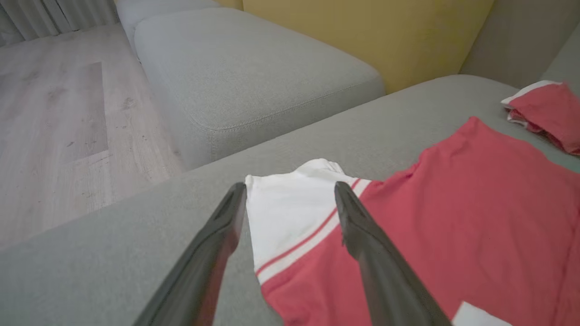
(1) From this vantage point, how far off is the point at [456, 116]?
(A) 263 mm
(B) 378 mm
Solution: B
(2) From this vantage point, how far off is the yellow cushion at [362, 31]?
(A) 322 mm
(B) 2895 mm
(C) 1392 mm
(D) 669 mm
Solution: D
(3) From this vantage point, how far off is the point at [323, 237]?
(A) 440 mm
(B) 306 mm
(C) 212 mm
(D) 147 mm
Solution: C
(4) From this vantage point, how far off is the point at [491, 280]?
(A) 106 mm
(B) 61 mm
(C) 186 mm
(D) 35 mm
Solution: C
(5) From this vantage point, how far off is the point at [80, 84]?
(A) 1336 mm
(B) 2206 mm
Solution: A
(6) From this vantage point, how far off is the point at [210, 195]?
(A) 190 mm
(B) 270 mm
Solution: B
